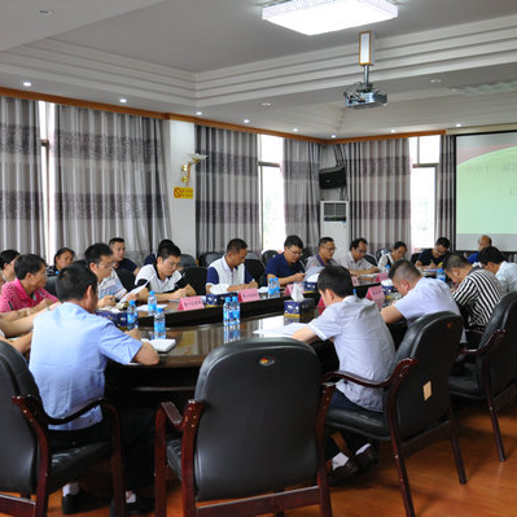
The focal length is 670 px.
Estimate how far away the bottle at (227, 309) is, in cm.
453.2
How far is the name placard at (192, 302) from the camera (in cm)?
558.4
